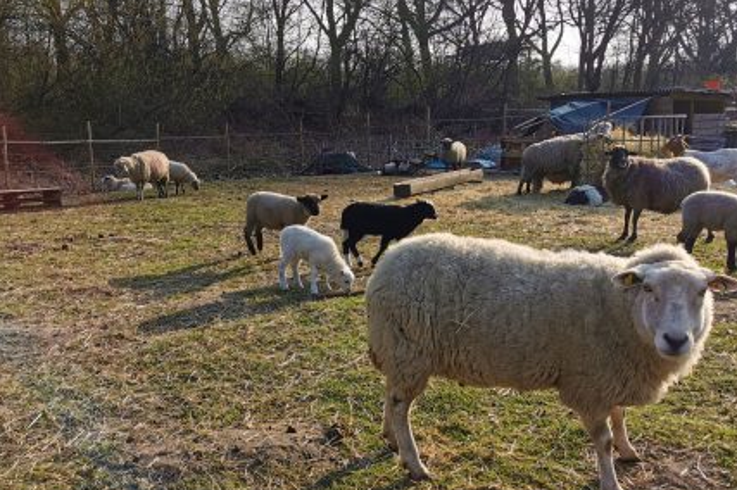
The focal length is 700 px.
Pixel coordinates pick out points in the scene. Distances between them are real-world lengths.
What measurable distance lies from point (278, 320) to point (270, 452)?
312 cm

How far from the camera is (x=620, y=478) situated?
14.6 ft

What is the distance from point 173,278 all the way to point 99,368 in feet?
11.9

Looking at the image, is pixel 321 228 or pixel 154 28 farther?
pixel 154 28

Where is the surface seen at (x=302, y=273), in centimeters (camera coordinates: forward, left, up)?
(1033, 97, -42)

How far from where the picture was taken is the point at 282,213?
11.2 meters

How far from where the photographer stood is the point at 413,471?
4.43 m

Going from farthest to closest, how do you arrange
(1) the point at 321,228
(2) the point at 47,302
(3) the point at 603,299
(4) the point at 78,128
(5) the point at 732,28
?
(5) the point at 732,28
(4) the point at 78,128
(1) the point at 321,228
(2) the point at 47,302
(3) the point at 603,299

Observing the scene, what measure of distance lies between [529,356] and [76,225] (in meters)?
13.2

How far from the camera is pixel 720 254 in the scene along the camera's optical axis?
10.8 m

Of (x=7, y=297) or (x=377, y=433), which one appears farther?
(x=7, y=297)

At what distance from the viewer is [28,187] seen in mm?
22739

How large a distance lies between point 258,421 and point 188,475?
0.88 m

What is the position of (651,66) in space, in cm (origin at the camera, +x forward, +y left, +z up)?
(4885, -1913, 1205)

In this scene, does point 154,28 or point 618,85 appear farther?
point 618,85

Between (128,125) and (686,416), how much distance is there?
1157 inches

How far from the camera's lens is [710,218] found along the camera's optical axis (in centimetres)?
995

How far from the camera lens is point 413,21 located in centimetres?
4043

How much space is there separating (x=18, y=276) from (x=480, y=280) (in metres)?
7.96

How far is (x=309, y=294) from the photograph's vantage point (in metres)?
8.94

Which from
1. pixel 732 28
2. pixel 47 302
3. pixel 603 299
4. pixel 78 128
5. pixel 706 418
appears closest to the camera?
pixel 603 299

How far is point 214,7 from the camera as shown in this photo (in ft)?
117

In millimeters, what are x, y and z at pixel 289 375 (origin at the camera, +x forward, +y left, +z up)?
(6186, 706, -1157)
